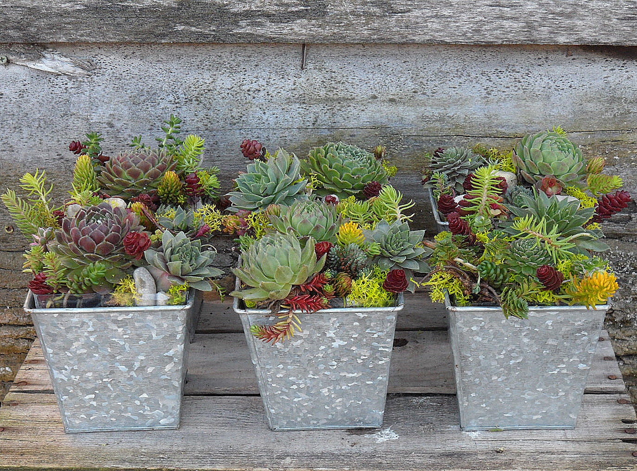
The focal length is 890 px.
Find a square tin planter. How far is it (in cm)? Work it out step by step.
Location: (116, 363)
Edge pixels: (42, 349), (185, 377)
Span in pixels = √((185 − 42)² + (377 − 349)²) = 146 px
Actual span ≈ 12.0 cm
Depth = focal length × actual span / span in pixels = 890 × 12.0 / 146 = 73.2 cm
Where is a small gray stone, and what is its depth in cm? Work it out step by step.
Location: (144, 287)
Edge pixels: (140, 266), (149, 305)
Span in pixels = √((149 − 140)² + (305 − 266)²) = 40 px
Actual span ≈ 3.2 cm
Depth = focal length × actual span / span in pixels = 890 × 3.2 / 40 = 71.2 cm
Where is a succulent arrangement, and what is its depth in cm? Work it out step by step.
Location: (523, 225)
Edge pixels: (427, 242), (626, 206)
Span in pixels = √((626 − 427)² + (242 − 206)²) = 202 px
Actual span ≈ 16.5 cm
Depth = focal length × actual span / span in pixels = 890 × 16.5 / 202 = 72.7 cm
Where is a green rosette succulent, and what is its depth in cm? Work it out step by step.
Location: (95, 239)
Edge pixels: (49, 248), (143, 228)
Span in pixels = √((143 − 49)² + (248 − 228)²) = 96 px
Actual span ≈ 7.5 cm
Depth = focal length × actual span / span in pixels = 890 × 7.5 / 96 = 69.5 cm
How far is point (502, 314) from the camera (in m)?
0.701
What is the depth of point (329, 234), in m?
0.730
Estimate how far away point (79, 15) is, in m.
0.842
